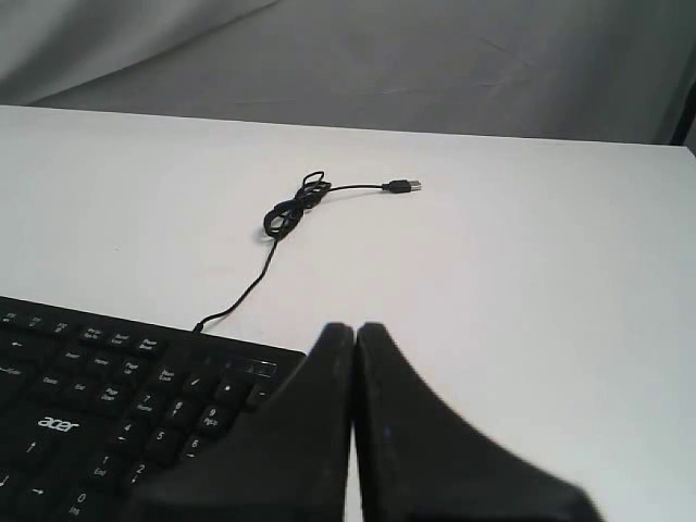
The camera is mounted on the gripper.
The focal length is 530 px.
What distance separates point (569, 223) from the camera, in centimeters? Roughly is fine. Somewhere near 50 centimeters.
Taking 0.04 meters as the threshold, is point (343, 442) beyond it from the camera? Yes
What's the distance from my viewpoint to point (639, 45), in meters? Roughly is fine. Roughly 0.90 meters.
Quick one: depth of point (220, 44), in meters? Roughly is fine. That's 0.89 meters.
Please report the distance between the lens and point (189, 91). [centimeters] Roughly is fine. That's 93 centimeters.
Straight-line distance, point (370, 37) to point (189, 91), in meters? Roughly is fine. It's about 0.32 meters.
